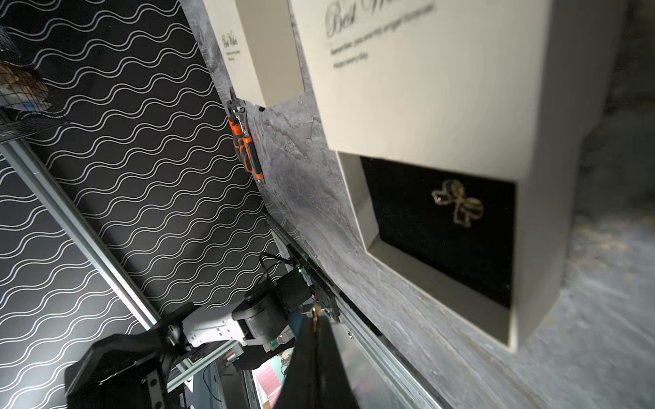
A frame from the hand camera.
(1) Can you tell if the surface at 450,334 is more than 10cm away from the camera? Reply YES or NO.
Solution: YES
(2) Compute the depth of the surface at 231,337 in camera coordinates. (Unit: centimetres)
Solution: ~43.0cm
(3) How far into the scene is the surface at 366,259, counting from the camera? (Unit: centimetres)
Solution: ~21.7cm
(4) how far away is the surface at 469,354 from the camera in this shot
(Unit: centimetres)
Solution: ~14.4cm
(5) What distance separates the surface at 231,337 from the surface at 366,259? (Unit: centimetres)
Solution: ~35.3cm
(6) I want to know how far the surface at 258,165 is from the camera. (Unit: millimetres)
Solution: ~458mm
